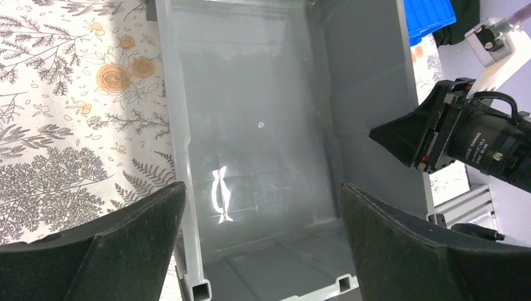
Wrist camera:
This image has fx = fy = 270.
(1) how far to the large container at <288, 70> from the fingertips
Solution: Roughly 346 millimeters
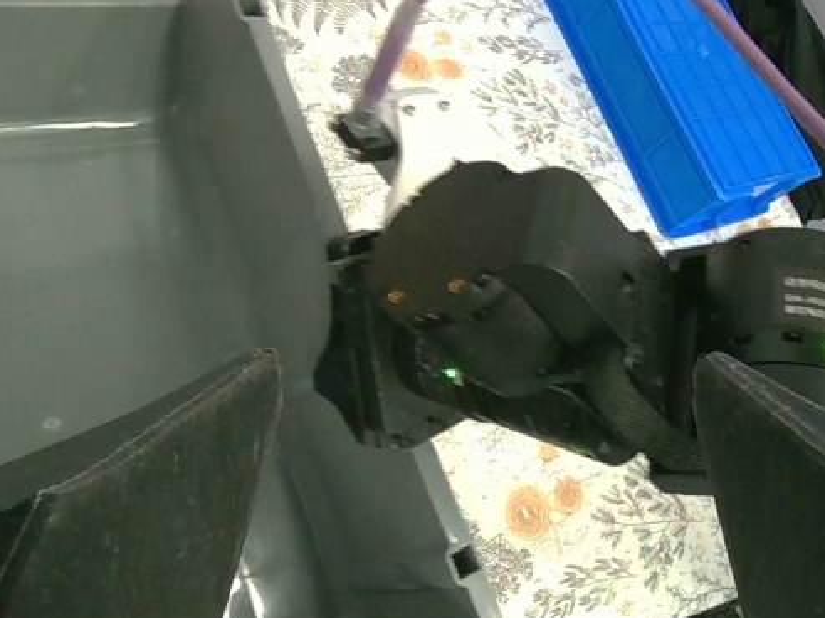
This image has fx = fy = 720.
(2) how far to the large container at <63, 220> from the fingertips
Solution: Roughly 417 millimeters
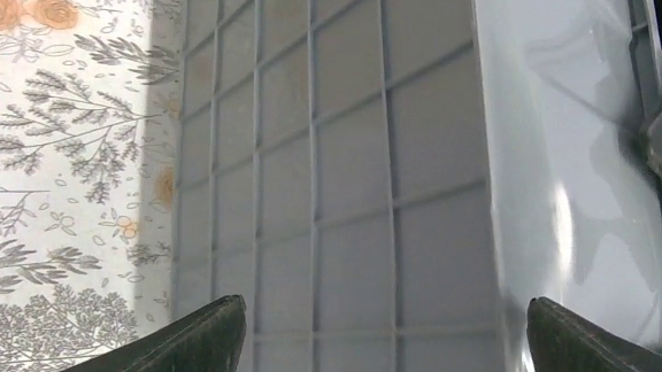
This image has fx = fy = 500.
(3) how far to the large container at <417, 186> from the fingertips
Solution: Roughly 54 millimeters
